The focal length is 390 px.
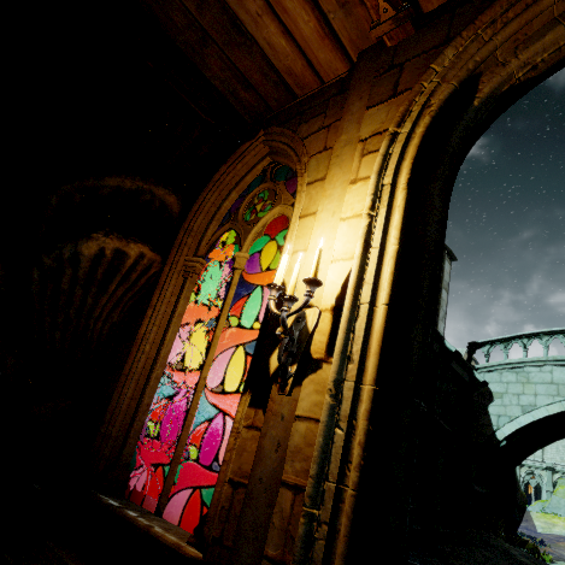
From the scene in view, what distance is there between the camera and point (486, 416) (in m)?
14.1

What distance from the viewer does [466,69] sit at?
288 cm

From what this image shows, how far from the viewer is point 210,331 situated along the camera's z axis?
25.8 m

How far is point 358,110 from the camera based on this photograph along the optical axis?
11.6 feet

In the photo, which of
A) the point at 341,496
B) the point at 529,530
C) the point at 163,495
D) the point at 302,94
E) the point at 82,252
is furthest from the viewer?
the point at 529,530

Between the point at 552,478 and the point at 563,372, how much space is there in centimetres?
3844

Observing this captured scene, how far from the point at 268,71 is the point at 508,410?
47.4 feet

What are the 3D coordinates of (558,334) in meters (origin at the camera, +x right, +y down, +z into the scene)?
(10.35, 1.99, 14.14)

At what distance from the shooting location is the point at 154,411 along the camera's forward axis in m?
4.20

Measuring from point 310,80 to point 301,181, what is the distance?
1320 mm

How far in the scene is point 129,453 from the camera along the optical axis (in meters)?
3.91

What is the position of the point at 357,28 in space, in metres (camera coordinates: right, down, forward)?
(0.70, -2.37, 3.83)

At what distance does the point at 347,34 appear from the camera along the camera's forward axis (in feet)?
12.8

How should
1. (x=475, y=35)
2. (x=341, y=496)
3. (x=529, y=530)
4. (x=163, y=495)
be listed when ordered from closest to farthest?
(x=341, y=496), (x=475, y=35), (x=163, y=495), (x=529, y=530)

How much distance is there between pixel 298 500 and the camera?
80.6 inches

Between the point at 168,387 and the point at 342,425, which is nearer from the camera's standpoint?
the point at 342,425

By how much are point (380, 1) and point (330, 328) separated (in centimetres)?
278

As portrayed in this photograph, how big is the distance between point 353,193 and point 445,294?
16.8m

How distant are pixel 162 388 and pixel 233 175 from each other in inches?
109

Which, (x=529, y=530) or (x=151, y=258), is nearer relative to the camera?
(x=151, y=258)

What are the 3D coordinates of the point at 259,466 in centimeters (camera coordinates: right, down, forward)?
(-15, 116, 233)

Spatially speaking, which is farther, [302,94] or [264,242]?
[264,242]

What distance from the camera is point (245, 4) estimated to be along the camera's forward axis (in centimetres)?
391
